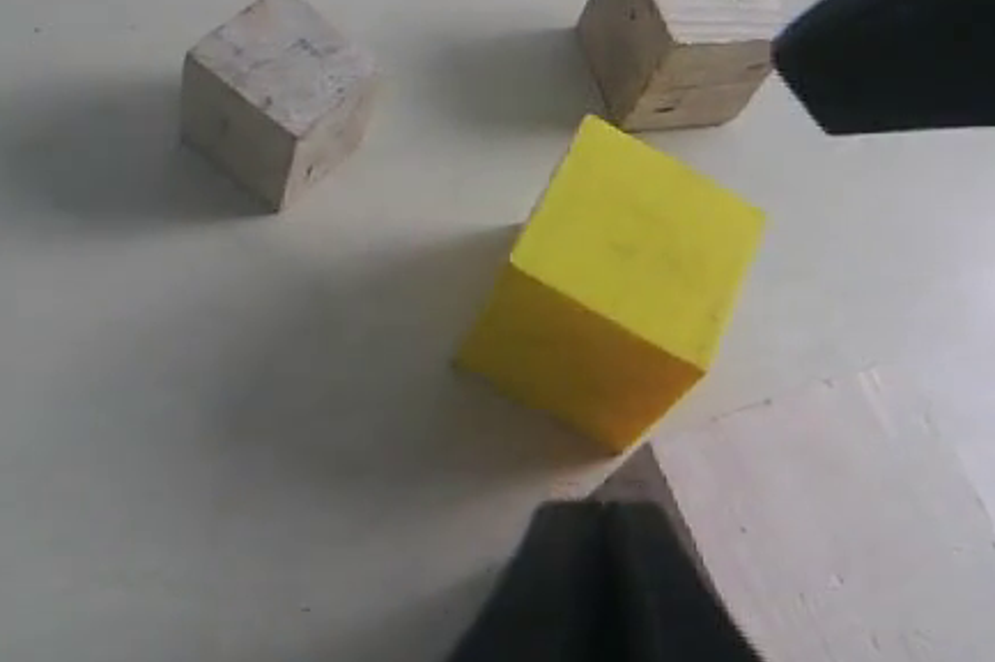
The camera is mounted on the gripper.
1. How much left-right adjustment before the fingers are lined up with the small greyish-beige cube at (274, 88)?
left by 3.6 inches
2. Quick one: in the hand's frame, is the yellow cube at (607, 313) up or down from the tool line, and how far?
down by 1.4 inches
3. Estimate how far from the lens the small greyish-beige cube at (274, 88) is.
12.2 inches
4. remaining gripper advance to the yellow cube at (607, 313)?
6.4 inches
